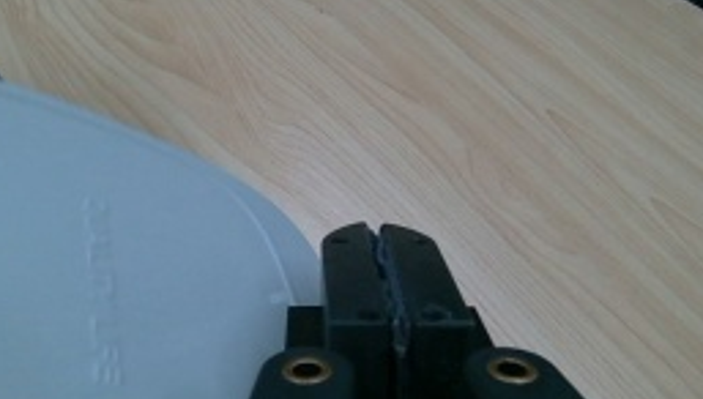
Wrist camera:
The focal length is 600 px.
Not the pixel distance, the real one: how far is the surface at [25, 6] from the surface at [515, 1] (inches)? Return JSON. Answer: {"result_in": 12.7}
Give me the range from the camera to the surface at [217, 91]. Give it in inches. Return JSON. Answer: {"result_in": 13.0}
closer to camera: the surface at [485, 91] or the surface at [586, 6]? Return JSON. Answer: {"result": "surface at [485, 91]"}
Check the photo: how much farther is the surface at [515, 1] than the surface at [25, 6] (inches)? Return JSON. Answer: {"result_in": 2.2}
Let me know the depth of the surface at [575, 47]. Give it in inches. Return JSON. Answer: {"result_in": 15.4}
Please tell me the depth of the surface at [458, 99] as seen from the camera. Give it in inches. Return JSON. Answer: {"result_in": 13.6}
